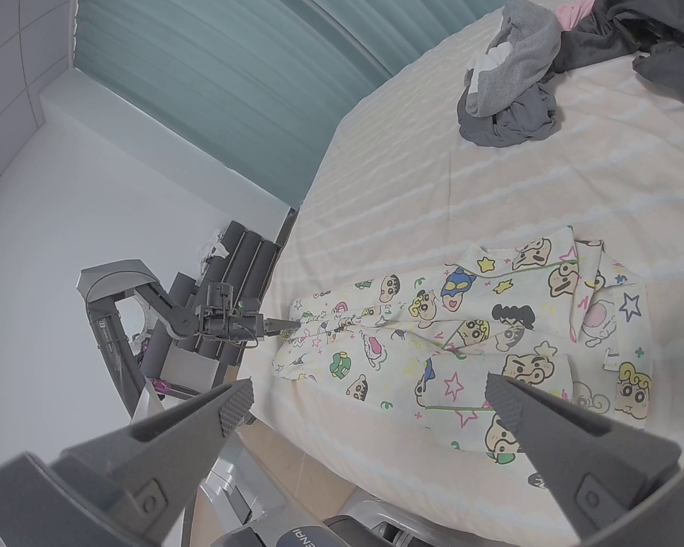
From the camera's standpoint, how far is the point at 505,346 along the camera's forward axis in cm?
22.5

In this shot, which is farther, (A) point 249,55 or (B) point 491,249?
(A) point 249,55

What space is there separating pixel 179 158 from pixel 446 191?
7.961 feet

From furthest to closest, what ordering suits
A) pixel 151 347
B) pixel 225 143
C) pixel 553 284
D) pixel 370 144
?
pixel 225 143 > pixel 151 347 > pixel 370 144 > pixel 553 284

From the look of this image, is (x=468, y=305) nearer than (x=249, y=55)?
Yes

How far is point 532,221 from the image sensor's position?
250 mm

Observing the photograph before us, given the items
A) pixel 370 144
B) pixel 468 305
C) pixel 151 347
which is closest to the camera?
pixel 468 305

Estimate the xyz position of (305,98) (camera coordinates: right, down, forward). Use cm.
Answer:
(-26.9, -119.4, 146.5)

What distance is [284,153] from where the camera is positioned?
1972mm

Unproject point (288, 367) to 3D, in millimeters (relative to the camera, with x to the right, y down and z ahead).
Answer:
(-114, 199, 505)

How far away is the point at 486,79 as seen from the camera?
28.3 cm

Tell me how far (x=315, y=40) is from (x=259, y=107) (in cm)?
68.3

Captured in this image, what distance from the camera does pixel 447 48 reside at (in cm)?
69.1

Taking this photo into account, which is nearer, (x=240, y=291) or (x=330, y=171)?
(x=330, y=171)

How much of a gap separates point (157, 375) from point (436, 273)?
2.183 metres

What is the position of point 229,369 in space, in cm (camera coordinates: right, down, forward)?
(-104.9, 89.0, 214.1)

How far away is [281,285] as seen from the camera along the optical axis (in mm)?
806

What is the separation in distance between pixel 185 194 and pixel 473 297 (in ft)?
7.971

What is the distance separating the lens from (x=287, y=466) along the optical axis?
1048mm

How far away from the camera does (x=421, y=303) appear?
0.311 metres

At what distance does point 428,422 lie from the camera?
242 millimetres

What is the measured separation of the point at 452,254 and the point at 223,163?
2.474 meters

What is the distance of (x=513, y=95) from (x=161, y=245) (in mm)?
2396
